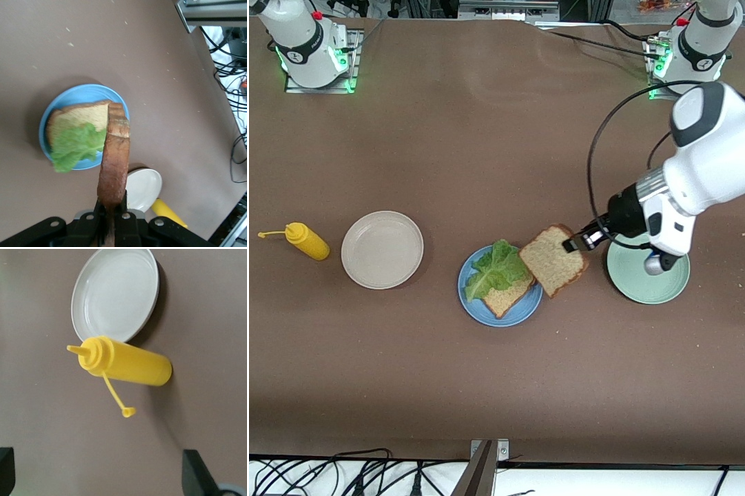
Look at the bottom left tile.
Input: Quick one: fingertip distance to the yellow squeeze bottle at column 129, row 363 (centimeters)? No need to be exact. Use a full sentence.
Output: The yellow squeeze bottle at column 129, row 363 is located 18 centimeters from the end effector's fingertips.
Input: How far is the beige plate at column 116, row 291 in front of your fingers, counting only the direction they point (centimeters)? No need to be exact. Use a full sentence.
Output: In the pointing direction, the distance still to close between the jaws and the beige plate at column 116, row 291 is 36 centimeters.
